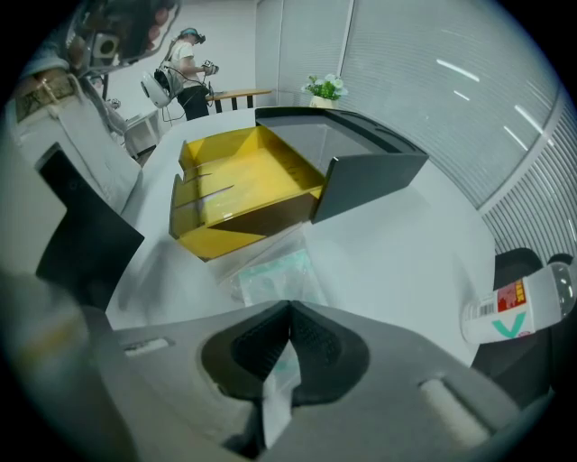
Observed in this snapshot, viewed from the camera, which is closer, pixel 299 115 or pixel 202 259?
pixel 202 259

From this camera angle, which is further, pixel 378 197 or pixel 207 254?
pixel 378 197

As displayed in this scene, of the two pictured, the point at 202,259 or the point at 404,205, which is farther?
the point at 404,205

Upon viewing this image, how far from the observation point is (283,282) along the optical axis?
0.388ft

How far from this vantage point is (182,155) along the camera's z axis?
13.5 centimetres

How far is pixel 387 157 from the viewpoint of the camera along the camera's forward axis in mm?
114

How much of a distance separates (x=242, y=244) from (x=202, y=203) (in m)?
0.088

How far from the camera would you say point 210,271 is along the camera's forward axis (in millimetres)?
117

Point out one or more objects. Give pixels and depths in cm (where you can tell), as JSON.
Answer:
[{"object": "drawer", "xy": [243, 180], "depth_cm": 18.2}, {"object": "small clear plastic packet", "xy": [275, 274]}]

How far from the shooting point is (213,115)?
421mm

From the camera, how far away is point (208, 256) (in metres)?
0.116

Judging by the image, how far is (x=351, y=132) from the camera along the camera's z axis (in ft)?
0.614

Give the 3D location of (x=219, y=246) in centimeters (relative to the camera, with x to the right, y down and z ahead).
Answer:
(-6.2, 1.3, 11.3)

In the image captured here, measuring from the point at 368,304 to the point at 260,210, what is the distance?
0.429 ft

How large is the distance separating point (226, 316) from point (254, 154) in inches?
9.61

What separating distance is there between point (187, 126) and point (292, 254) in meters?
0.598

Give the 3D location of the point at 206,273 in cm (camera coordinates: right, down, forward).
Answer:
(-7.8, 4.0, 11.5)

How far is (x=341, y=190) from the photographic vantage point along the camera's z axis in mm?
125
